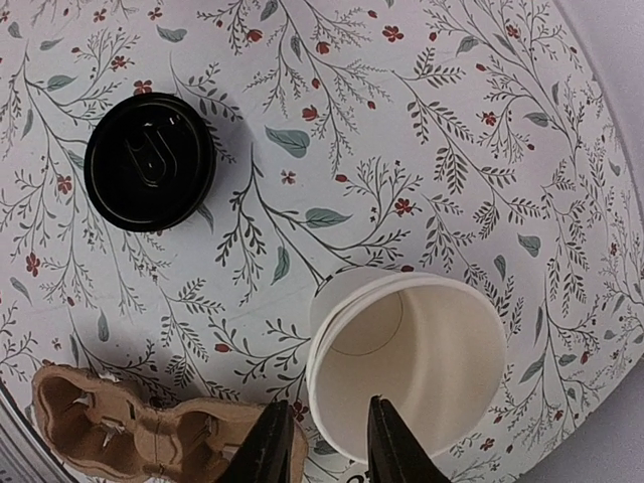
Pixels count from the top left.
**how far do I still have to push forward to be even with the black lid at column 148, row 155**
About 0.147 m, forward only.

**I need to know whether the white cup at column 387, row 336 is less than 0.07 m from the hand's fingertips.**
no

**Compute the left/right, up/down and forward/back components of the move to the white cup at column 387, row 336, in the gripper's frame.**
In the end effector's own frame, reaching the white cup at column 387, row 336 takes a move of 0.046 m to the right, 0.079 m down and 0.125 m forward.

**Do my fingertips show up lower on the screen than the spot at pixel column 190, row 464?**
No.

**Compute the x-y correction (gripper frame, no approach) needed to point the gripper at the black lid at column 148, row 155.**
It's 0.118 m to the left and 0.051 m up in the gripper's frame.

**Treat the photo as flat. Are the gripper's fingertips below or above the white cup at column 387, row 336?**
The gripper's fingertips appear below the white cup at column 387, row 336 in the photo.

